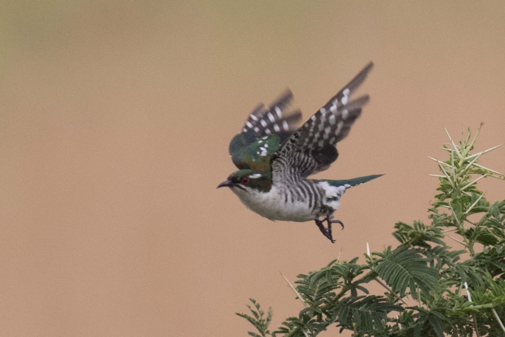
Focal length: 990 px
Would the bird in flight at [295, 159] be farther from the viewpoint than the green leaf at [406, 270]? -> Yes
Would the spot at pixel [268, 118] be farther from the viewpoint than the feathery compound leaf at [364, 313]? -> Yes
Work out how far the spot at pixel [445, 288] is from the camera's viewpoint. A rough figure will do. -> 84 cm
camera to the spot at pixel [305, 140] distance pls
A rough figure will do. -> 112 cm
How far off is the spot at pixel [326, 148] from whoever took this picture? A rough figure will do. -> 115 cm
